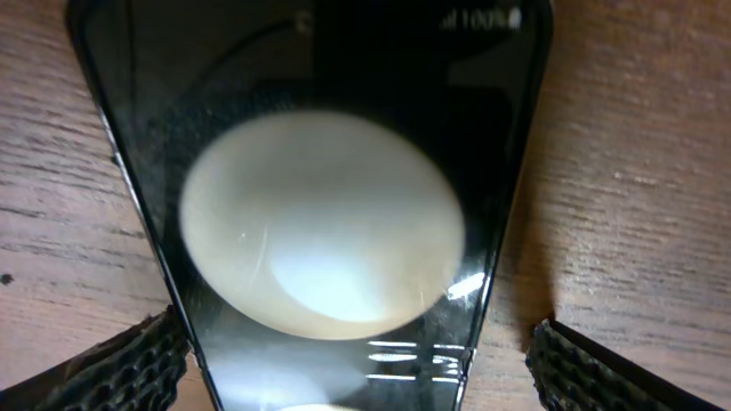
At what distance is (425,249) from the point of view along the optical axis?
0.077 meters

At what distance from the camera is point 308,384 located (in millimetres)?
100

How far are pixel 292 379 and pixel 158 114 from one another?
0.241 ft

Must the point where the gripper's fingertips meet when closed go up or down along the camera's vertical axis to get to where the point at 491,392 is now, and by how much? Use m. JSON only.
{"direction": "down", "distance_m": 0.021}

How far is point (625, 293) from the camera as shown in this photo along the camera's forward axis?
0.289 ft

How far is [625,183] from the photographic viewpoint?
0.073 meters

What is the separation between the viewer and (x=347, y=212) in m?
0.073

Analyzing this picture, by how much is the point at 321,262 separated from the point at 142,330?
0.139ft

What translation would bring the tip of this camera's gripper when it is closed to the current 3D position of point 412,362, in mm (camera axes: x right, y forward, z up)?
(13, 1, -7)

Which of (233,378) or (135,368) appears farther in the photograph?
(233,378)

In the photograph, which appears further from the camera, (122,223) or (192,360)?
(192,360)

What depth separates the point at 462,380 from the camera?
0.102 m

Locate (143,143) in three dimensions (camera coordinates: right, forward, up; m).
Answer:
(-0.041, 0.069, 0.012)

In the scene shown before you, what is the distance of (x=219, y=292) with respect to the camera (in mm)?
84

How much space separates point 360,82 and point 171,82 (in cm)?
3.2

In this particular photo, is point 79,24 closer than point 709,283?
Yes

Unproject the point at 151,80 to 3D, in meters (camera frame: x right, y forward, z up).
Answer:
(-0.037, 0.063, 0.022)

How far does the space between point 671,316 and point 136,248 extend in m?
0.131

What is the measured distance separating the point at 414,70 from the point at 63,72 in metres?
0.062

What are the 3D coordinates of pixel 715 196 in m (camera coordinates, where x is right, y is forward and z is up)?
(0.071, 0.074, 0.002)

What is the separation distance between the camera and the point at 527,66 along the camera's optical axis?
0.201 feet

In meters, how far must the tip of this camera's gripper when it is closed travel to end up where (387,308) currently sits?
0.016

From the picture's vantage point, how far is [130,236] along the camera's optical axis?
0.276ft

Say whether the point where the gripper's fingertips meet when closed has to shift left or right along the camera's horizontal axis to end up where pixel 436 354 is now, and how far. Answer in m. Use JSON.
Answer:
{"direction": "right", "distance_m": 0.019}

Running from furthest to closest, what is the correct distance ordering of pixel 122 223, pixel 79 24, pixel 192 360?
pixel 192 360, pixel 122 223, pixel 79 24

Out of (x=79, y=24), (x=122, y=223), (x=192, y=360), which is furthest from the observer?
(x=192, y=360)

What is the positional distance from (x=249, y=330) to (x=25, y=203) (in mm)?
56
